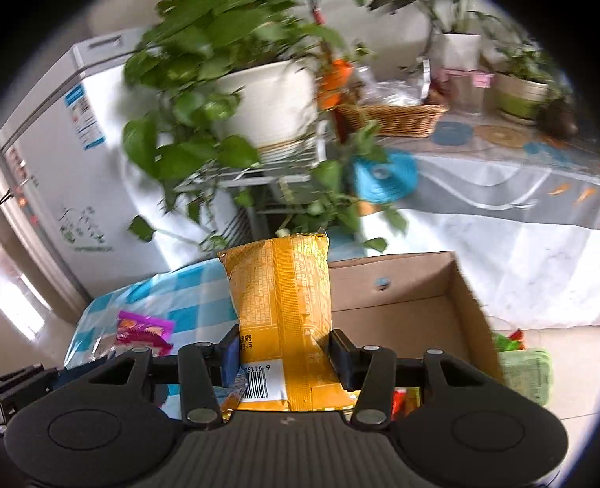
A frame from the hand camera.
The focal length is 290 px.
If I'm looking through this camera, how far away is the spot at x=465, y=74? Reply in plain English. Around 46 cm.
Report the depth value at the spot at x=503, y=119. Reply in plain English. Maybe 50 cm.
Which of these is closer to the viewer: the spot at x=87, y=232 or the spot at x=196, y=366? Reply in plain English. It looks like the spot at x=196, y=366 is nearer.
